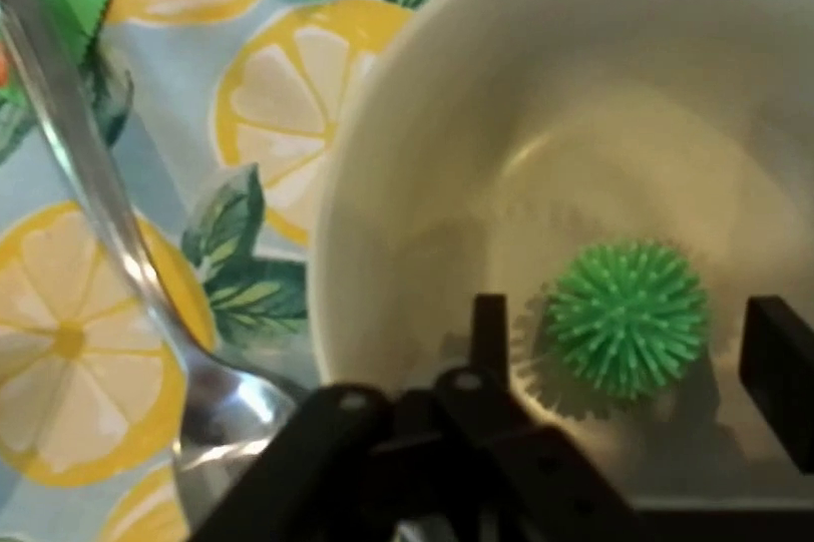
Prompt: How wide is the green spiky ball at (x=626, y=300) where the fingers would close on it, in cm?
Response: Around 3.7cm

